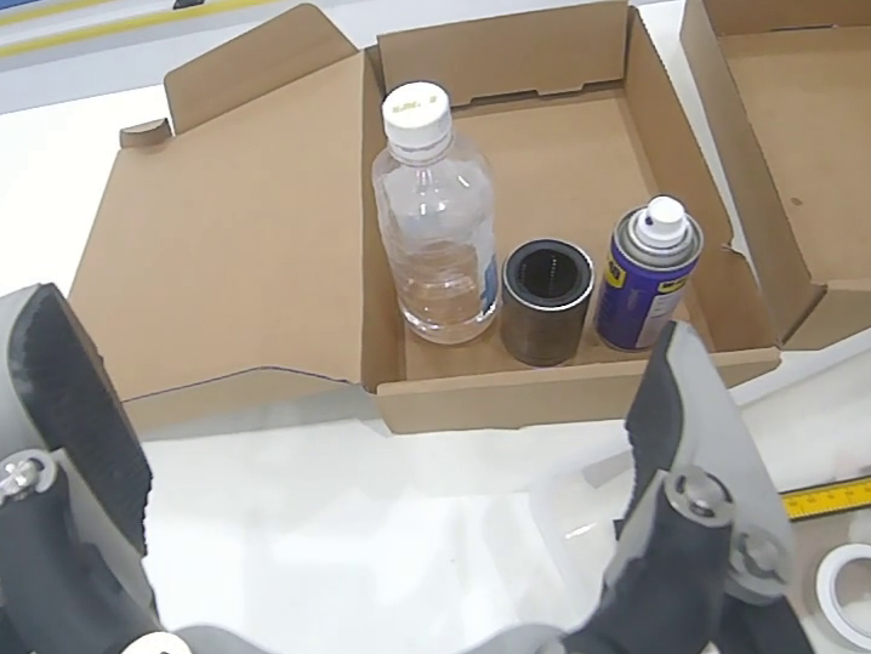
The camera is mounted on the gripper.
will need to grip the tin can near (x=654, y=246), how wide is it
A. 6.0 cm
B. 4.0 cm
B.
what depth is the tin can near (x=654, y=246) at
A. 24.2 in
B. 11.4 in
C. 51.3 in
B.
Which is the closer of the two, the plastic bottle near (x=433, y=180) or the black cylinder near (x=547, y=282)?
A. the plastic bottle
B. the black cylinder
A.
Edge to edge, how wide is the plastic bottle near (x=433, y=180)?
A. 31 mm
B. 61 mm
B.
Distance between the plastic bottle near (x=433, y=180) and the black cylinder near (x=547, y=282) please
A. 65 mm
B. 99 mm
B.
